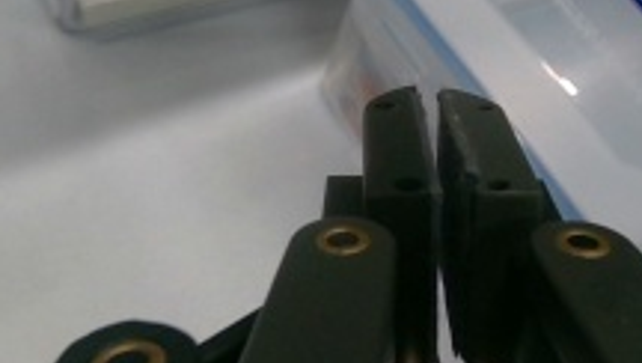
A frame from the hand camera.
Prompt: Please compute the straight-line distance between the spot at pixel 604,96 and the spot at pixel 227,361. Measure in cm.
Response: 13.3 cm

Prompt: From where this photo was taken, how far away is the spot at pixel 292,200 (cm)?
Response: 20.6 cm

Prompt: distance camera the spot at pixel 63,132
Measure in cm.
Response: 20.0 cm

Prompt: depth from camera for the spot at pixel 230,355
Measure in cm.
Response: 7.1 cm

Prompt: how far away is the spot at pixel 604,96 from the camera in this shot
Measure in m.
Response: 0.164 m

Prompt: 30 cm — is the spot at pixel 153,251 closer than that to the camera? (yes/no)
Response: yes

